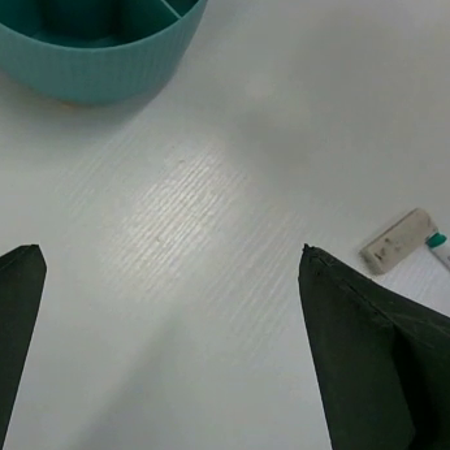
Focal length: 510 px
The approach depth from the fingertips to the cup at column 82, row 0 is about 180 millimeters.
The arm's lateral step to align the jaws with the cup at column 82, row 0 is 51 millimeters to the left.
